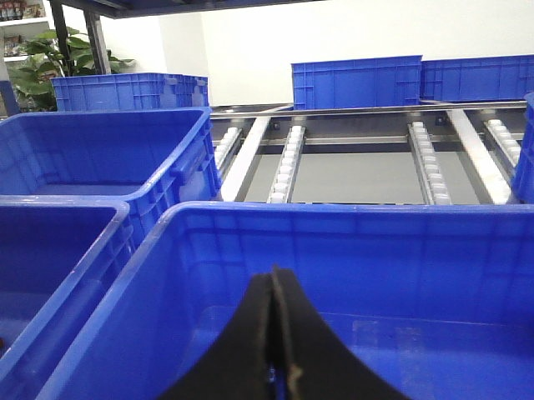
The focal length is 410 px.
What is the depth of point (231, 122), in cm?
108.1
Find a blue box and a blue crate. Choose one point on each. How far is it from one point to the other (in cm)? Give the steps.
Blue box: at (65, 250), depth ~ 53.8 cm
Blue crate: at (371, 82), depth ~ 130.0 cm
Gap in the image plane ~ 72.4 cm
Depth gap = 130.0 - 53.8 = 76.2 cm
Straight-line distance = sqrt(gap in the image plane**2 + depth gap**2) = sqrt(72.4**2 + 76.2**2) = 105.1 cm
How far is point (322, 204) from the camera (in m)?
0.439
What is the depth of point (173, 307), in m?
0.456
